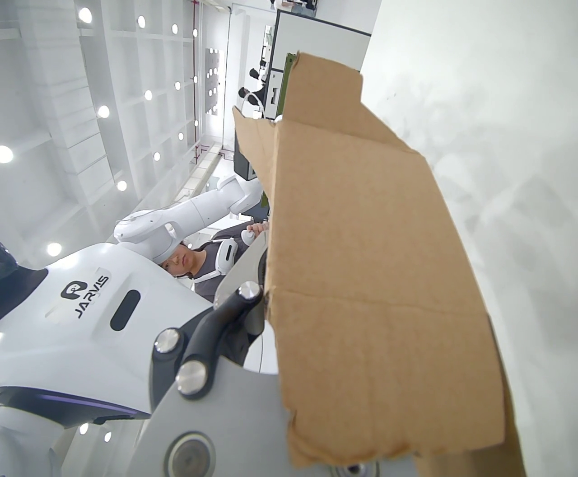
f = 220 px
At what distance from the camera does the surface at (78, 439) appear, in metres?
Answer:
3.0
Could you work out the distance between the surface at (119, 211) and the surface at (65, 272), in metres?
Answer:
5.6
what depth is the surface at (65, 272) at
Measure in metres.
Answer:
0.3
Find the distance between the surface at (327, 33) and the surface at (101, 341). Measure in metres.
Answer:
1.8
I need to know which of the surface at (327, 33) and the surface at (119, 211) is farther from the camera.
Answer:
surface at (119, 211)
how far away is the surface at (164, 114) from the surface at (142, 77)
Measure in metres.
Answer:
1.0
